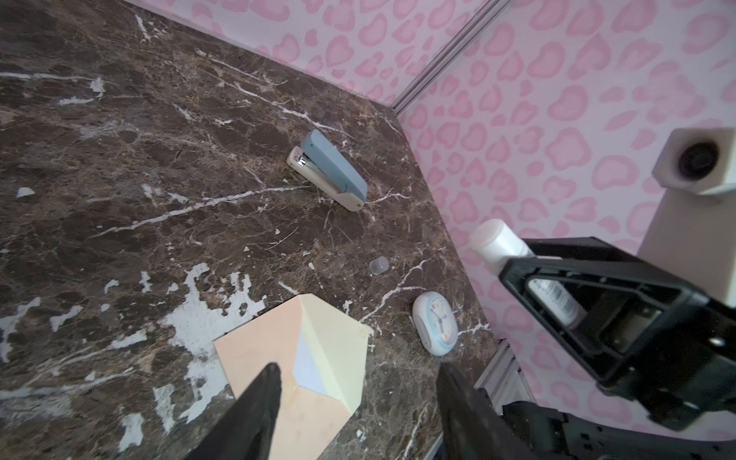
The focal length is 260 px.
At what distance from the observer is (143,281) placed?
9.92 inches

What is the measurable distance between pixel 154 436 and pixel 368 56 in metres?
0.738

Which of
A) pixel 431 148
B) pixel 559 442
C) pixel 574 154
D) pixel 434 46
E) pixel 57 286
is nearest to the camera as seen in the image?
pixel 57 286

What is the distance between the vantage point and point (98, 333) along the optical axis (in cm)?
21.9

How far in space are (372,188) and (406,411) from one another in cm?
38.6

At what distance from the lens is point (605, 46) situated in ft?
1.738

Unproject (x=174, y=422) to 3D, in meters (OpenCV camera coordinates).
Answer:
(-0.162, 0.160, 0.227)

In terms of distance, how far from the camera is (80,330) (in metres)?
0.213

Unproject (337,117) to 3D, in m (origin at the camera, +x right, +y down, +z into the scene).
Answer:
(-0.047, -0.240, 0.590)

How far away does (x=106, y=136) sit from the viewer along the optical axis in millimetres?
280

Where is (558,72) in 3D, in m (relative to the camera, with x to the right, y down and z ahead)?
(0.455, -0.333, 0.583)

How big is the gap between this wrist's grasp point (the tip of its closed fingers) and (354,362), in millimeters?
298

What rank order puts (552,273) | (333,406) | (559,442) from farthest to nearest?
(559,442) > (333,406) > (552,273)

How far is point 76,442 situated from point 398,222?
51.9 centimetres

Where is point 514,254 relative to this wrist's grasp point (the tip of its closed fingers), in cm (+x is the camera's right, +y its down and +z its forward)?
(9.3, -3.7, 5.8)

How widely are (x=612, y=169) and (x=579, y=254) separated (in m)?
0.551

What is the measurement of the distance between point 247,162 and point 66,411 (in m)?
0.296

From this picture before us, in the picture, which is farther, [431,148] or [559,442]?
[431,148]

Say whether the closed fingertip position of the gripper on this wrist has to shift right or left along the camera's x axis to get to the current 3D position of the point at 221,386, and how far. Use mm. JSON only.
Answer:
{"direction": "left", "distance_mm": 136}

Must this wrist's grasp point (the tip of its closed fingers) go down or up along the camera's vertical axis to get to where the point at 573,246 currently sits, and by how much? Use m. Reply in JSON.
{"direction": "up", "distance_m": 0.040}

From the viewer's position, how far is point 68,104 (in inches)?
10.62

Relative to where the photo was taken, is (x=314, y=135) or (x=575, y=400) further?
(x=575, y=400)

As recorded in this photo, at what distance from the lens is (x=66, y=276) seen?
0.220 metres

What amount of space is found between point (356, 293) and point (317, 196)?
0.168 metres

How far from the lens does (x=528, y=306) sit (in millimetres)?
153

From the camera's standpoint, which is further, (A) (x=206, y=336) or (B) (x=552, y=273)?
(A) (x=206, y=336)

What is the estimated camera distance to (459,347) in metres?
0.544
